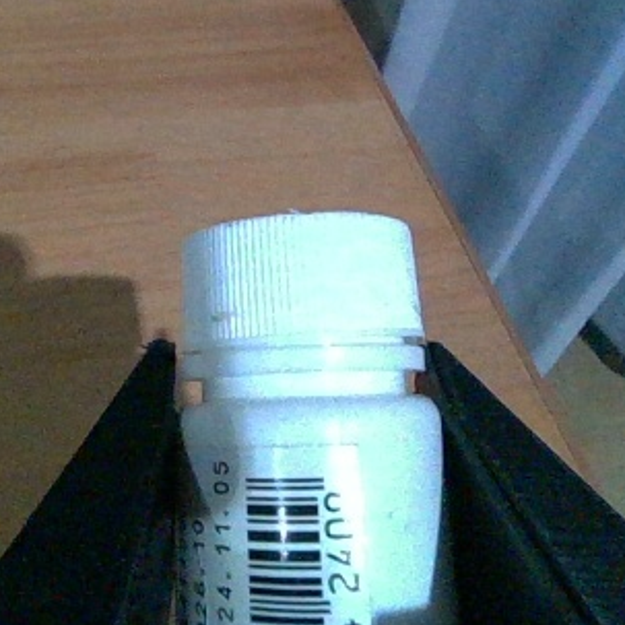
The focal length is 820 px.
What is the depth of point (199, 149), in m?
0.269
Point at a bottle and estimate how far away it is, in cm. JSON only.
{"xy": [312, 562], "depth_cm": 7.5}
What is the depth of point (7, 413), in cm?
19.7
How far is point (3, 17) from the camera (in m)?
0.303
